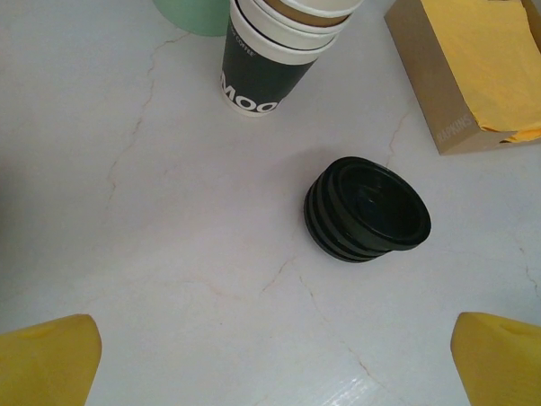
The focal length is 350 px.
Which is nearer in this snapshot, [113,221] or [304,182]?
[113,221]

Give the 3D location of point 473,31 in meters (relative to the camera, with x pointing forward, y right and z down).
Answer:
(0.442, 0.257, -0.217)

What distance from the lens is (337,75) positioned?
40.2 cm

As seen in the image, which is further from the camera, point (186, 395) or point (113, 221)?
point (113, 221)

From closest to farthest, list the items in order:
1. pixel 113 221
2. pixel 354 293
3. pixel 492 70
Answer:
pixel 113 221, pixel 354 293, pixel 492 70

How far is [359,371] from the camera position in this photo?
30.1 centimetres

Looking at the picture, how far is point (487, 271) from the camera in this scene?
0.38m

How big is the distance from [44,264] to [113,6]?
0.825 ft

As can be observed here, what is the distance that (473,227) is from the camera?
39.2cm

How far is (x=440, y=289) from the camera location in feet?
1.16

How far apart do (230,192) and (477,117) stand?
270mm

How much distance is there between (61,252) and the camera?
0.26 meters

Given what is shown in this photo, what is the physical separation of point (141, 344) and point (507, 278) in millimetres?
376

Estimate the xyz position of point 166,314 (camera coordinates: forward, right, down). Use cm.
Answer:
(26.8, -7.9, 8.5)

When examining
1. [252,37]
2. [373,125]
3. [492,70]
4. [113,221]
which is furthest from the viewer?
[492,70]

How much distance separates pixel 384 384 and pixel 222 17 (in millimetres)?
373

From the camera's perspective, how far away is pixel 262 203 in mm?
322

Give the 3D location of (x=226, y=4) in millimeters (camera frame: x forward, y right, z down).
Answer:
(335, -42, -190)

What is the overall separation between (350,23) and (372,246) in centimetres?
30.6

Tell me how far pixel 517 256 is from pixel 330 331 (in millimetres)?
254

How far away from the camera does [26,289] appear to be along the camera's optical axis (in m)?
0.24

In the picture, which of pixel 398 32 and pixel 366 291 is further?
pixel 398 32

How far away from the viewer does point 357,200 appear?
0.32 m
